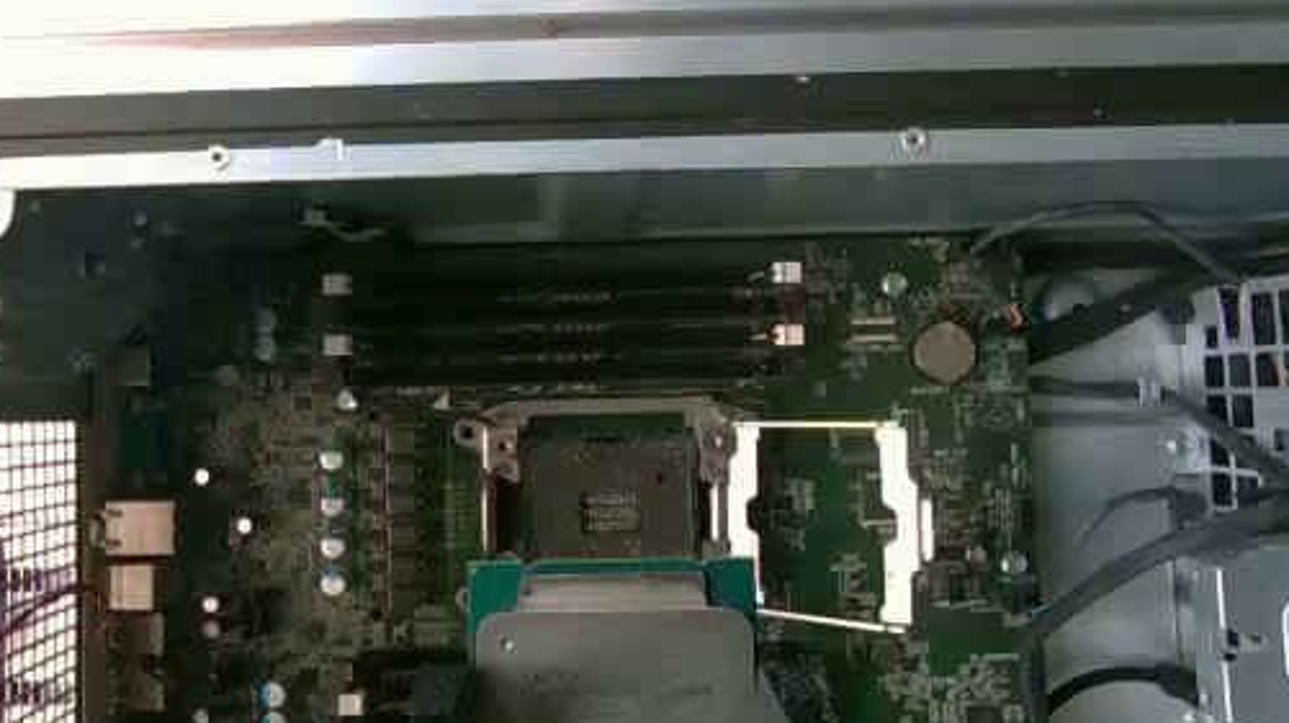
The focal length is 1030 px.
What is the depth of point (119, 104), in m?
0.204
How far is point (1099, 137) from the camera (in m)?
0.199
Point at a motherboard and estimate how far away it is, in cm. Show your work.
Pixel: (356, 420)
Edges: (104, 524), (1030, 524)
Span in the image = 1030 - 104 = 926 px
Real span ~ 29.9 cm
Distance from the camera = focal length * real span / span in the image = 1030 * 29.9 / 926 = 33.3 cm
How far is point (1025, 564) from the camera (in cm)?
33.6
